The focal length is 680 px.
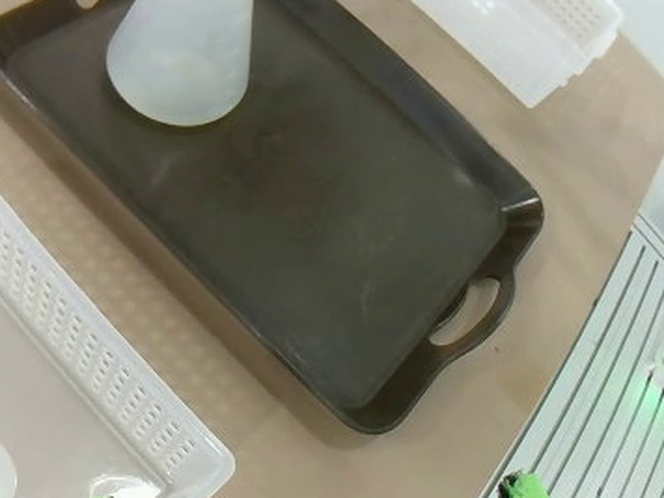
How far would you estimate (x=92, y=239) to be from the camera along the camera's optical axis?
40.3cm

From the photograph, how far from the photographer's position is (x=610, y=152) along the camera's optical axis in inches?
27.32

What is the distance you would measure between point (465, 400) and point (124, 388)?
24.7 centimetres

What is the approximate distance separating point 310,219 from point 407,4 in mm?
305

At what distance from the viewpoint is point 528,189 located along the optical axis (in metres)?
0.55

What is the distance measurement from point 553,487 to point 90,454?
19.09 inches

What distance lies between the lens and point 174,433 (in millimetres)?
315

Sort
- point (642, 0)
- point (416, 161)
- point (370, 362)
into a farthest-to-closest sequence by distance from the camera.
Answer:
point (642, 0) → point (416, 161) → point (370, 362)

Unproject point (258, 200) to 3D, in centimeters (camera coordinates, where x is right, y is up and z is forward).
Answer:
(-5.0, 3.4, 46.4)

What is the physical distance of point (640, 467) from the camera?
706 millimetres

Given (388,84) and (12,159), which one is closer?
(12,159)

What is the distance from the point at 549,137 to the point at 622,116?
0.16 metres

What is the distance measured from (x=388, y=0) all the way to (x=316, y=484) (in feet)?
1.54

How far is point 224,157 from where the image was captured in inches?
18.44

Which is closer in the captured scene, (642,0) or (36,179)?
(36,179)

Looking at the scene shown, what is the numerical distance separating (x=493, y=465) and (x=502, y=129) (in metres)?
0.32

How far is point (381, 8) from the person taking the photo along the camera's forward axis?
0.63 metres

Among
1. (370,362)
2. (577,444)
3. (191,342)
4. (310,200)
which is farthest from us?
(577,444)

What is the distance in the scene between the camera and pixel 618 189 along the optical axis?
670mm

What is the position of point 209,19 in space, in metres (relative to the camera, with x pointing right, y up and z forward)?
(-0.074, 0.145, 0.404)

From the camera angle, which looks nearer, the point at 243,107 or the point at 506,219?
the point at 243,107

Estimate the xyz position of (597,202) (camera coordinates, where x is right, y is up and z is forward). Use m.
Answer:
(0.265, 0.050, 0.640)

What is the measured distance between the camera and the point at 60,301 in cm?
31.9
